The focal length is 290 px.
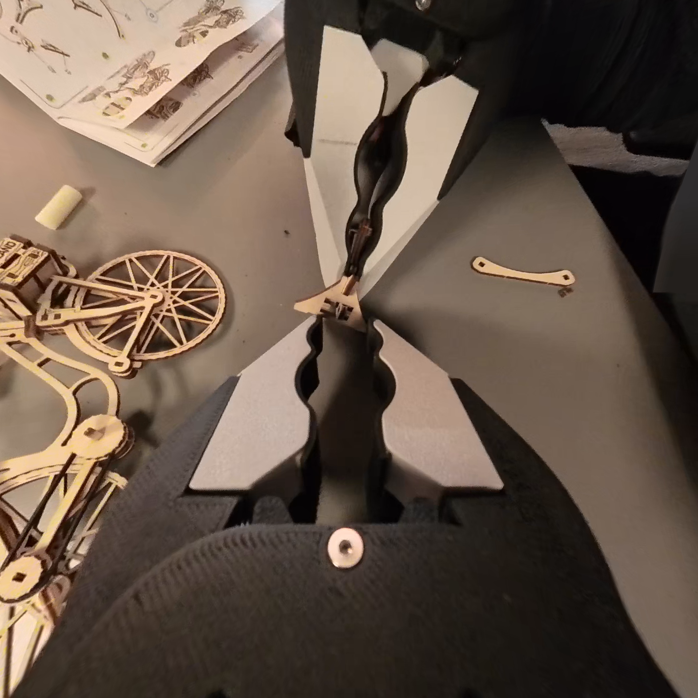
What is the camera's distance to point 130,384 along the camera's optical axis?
14.8 cm

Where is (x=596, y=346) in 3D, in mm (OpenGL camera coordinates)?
(132, 1, -156)

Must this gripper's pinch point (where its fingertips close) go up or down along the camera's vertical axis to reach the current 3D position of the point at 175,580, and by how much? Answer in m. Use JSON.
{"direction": "down", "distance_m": 0.052}

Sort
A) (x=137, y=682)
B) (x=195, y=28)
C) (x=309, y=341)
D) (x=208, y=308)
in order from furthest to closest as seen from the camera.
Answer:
(x=195, y=28) → (x=208, y=308) → (x=309, y=341) → (x=137, y=682)

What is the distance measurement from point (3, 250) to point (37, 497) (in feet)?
0.355

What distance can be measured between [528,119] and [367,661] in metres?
0.297

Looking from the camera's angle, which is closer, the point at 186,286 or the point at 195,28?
the point at 186,286

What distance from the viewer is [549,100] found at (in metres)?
0.204

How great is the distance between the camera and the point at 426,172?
0.411 ft

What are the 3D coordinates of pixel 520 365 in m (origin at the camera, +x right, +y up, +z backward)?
(0.090, -0.008, -0.153)

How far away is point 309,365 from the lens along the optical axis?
0.336 feet

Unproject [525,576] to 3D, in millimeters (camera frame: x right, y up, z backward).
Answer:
(28, -36, -47)

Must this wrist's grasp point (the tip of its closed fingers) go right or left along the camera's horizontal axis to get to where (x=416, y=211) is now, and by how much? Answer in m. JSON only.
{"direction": "right", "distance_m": 0.030}

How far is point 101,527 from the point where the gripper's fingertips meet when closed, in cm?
11.8

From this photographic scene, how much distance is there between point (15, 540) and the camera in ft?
0.333

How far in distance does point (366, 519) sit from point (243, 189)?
0.201m

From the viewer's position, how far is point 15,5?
7.16 inches

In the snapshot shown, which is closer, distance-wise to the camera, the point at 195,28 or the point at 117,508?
the point at 117,508

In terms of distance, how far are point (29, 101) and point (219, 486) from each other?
1.060 feet

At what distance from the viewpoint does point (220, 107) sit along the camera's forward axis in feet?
0.680

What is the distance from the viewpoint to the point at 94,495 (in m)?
0.110

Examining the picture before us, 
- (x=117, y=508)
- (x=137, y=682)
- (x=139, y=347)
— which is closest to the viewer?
(x=137, y=682)

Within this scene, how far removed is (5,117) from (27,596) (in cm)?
29.8

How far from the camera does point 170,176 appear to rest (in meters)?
0.190

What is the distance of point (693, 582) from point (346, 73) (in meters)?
0.248

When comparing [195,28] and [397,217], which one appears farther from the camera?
[195,28]

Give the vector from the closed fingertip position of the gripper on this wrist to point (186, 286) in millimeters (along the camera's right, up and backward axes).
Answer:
(-87, 18, -5)
